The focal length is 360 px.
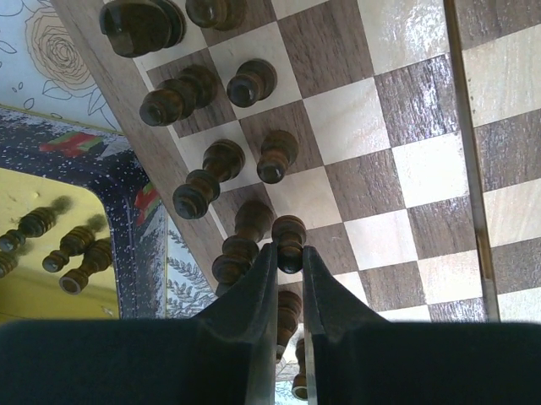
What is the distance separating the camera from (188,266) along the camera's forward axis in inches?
9.41

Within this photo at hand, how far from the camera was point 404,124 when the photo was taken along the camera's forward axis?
0.473ft

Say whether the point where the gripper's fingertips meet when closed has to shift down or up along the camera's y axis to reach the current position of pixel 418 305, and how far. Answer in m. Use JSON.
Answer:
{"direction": "down", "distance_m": 0.035}

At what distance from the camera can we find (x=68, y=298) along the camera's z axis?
273mm

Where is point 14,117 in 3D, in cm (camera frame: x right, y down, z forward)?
(-13.1, -4.4, 19.6)

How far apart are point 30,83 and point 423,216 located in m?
0.208

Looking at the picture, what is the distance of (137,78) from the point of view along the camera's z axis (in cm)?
15.8

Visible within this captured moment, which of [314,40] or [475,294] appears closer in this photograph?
[314,40]

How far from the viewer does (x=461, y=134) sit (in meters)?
0.142

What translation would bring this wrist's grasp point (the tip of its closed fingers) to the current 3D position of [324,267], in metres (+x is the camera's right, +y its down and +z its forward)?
(0.007, 0.000, -0.036)

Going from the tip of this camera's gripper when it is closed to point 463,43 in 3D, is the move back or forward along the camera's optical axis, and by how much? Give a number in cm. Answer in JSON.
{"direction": "back", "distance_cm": 2.2}

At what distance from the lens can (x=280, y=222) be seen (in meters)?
0.157

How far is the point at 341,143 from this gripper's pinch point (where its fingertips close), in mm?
50

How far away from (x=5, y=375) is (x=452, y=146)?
15.4 centimetres

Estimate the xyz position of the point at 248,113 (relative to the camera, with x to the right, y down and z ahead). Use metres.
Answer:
(-0.009, -0.038, 0.156)

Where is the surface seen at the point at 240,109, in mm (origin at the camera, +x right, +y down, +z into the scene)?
(-12, -40, 156)

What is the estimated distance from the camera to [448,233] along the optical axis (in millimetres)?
164

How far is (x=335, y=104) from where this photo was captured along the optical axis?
14.6 centimetres

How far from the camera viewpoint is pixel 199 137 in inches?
6.55

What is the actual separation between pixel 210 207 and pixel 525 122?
142mm

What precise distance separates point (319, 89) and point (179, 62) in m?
0.058

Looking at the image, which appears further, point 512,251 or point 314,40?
point 512,251

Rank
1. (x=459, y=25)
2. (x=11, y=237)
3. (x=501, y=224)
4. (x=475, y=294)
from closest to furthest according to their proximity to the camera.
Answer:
(x=459, y=25), (x=501, y=224), (x=475, y=294), (x=11, y=237)

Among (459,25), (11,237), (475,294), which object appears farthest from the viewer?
(11,237)

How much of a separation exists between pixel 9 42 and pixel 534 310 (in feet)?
0.975
